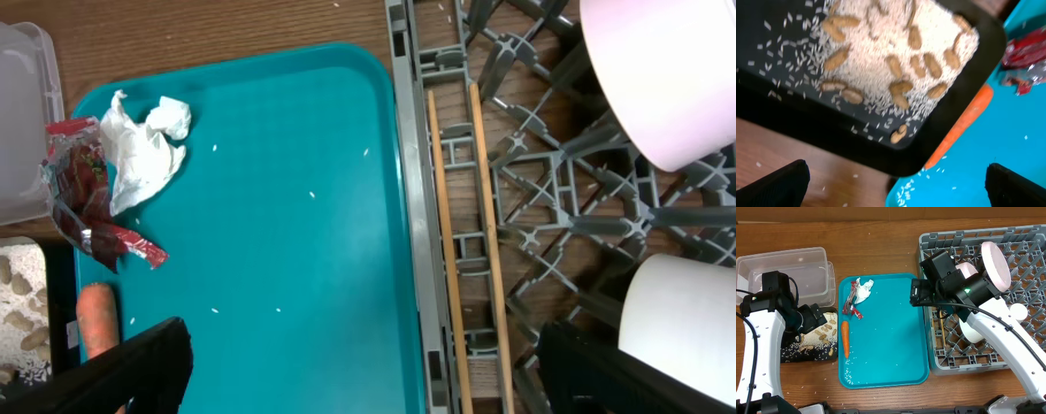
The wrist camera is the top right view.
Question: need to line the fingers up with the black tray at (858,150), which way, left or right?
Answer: left

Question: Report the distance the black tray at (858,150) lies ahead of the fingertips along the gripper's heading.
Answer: 104 mm more.

